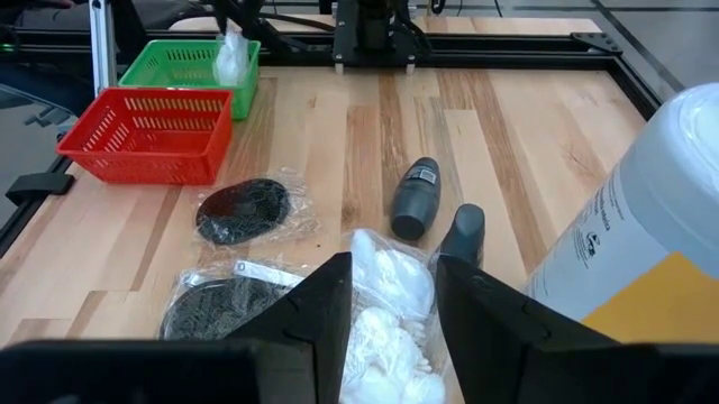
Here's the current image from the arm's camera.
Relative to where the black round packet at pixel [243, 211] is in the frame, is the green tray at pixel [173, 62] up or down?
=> up
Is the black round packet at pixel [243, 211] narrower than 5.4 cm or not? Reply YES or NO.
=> NO
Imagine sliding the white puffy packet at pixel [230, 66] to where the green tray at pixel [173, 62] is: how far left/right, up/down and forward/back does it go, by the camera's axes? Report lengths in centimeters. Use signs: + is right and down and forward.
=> [-9.7, -2.4, +4.4]
